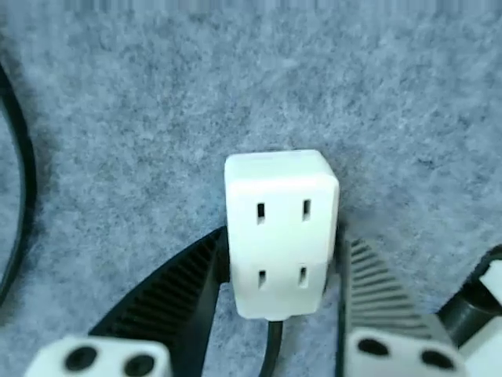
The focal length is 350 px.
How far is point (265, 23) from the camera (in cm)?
8.9
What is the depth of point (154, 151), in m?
0.101
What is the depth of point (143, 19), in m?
0.085
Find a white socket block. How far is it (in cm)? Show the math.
Location: (283, 194)
Opposite edges: (228, 239), (335, 232)
Size in pixels = sqrt((335 - 228)**2 + (239 - 232)**2) = 107 px
Real size ~ 3.2 cm
Depth = focal length * real size / size in pixels = 350 * 3.2 / 107 = 10.5 cm
